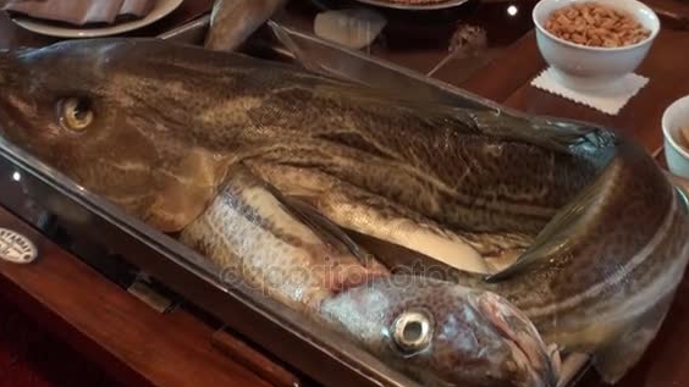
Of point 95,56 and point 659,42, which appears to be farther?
point 659,42

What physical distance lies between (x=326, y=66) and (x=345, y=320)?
18.2 inches

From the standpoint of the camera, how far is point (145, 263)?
739mm

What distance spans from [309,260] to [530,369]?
22cm

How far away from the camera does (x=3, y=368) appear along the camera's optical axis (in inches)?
42.3

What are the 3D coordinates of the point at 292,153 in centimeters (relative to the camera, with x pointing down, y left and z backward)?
(-4, 5, -81)

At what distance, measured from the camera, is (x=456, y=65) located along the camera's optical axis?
1.12m

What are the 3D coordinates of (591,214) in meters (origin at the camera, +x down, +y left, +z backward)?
(0.02, -0.19, -0.64)

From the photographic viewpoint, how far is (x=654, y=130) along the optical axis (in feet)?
3.33

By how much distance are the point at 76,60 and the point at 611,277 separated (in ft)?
1.79

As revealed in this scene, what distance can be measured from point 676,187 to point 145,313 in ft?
1.64

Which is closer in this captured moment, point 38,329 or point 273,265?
point 273,265

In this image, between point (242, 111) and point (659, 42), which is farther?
point (659, 42)

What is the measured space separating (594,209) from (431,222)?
18cm

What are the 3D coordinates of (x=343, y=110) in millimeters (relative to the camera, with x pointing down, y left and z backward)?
(-81, 1, -805)

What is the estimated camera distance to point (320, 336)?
2.01 ft

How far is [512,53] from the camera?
115cm

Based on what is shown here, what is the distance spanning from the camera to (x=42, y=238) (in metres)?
0.85

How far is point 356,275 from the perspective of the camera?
0.66 m

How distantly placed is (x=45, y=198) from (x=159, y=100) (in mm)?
146

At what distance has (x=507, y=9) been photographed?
1243mm
